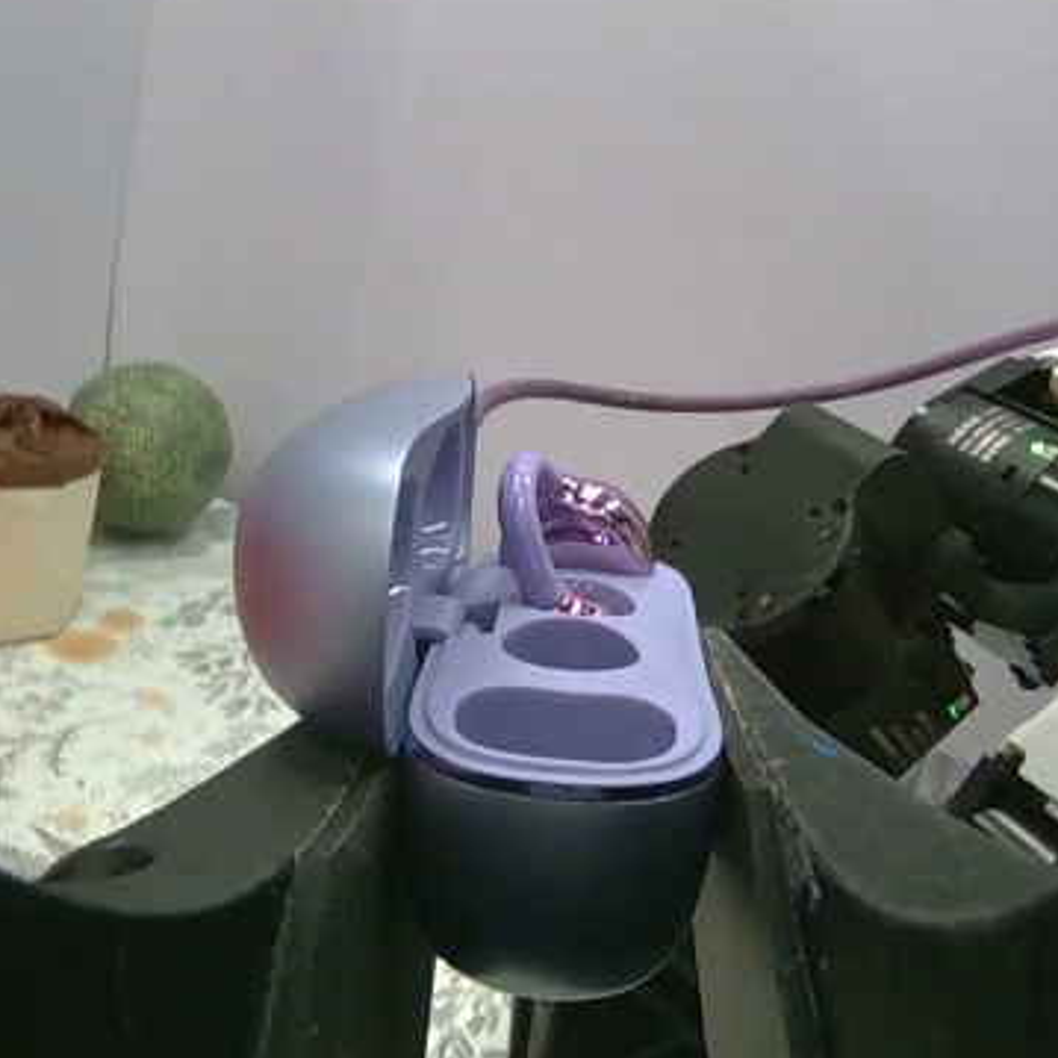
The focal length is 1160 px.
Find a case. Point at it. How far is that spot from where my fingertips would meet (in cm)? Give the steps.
Where the fingertips would meet: at (567, 648), depth ≈ 14.9 cm
Case: at (337, 549), depth ≈ 8.8 cm
Forward = object depth − fingertip depth = 8.8 − 14.9 = -6.1 cm
Right of the fingertips ≈ -1.7 cm
Down from the fingertips ≈ -1.5 cm
Total distance = √(forward² + right² + down²) = √((-6.1)² + (-1.7)² + (-1.5)²) = 6.5 cm
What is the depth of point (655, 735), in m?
0.099
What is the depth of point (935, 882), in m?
0.069
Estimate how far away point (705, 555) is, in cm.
29.1
